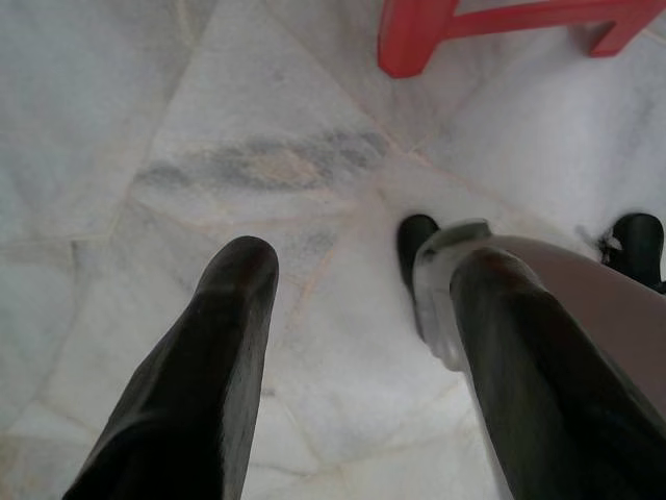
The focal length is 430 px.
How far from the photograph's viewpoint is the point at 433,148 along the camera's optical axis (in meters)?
0.604

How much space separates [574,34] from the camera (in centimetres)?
57.3

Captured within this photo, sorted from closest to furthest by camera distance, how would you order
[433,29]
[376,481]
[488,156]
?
1. [433,29]
2. [488,156]
3. [376,481]

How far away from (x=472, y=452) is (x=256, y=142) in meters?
0.582

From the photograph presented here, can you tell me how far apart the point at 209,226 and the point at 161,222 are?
77 mm

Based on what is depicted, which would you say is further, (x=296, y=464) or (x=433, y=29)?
(x=296, y=464)

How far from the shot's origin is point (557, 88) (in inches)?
22.99

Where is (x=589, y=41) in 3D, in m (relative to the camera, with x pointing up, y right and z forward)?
(0.285, 0.345, 0.569)

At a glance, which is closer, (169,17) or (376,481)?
(169,17)

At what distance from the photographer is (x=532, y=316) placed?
0.073 meters

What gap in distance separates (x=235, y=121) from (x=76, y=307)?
399 mm

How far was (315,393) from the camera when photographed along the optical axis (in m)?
0.665

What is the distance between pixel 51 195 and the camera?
0.664 metres

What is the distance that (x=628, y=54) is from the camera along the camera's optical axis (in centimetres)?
57.4

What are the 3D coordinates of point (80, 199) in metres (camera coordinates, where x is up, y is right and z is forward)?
(0.081, -0.402, 0.660)

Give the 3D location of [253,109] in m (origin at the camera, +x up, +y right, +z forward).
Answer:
(0.206, -0.122, 0.618)

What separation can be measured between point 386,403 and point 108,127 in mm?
603

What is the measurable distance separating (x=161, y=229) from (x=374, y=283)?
1.107 ft

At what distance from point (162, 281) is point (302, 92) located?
36.1 centimetres

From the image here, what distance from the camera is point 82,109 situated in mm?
641

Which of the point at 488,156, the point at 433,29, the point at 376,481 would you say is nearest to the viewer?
the point at 433,29

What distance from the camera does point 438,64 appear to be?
1.935 feet
